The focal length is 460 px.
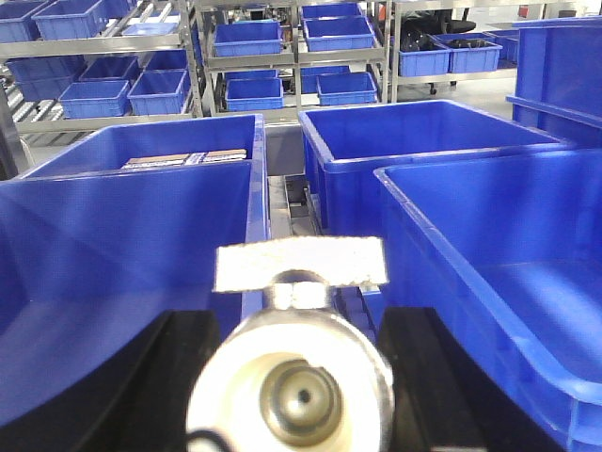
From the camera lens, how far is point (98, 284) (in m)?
0.611

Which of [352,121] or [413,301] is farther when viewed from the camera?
[352,121]

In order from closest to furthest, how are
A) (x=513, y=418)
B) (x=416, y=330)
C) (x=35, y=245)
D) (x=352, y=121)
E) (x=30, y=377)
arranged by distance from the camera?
(x=513, y=418)
(x=416, y=330)
(x=30, y=377)
(x=35, y=245)
(x=352, y=121)

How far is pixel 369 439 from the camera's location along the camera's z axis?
0.308 feet

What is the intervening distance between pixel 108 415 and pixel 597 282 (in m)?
0.663

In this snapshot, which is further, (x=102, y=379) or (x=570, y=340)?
(x=570, y=340)

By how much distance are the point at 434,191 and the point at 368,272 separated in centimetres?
51.2

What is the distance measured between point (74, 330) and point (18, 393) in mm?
104

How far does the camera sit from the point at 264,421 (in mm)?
96

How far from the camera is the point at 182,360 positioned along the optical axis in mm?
97

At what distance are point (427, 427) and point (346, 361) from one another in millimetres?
30

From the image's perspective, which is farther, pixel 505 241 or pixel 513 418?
pixel 505 241

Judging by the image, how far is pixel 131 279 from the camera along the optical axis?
24.14 inches

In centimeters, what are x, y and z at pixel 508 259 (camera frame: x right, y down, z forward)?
(30.1, 7.7, 63.9)

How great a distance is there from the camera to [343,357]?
10.1 cm

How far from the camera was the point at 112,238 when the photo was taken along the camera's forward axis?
59.6 cm

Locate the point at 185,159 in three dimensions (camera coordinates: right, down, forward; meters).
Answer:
(-0.236, -0.100, 1.028)

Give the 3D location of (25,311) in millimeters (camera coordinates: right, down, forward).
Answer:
(-339, 137, 589)

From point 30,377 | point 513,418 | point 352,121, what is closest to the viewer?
point 513,418

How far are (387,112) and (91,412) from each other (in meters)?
1.047

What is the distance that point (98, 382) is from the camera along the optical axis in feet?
0.267

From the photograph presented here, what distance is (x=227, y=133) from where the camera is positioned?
105.5 cm

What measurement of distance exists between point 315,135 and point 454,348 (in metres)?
0.723
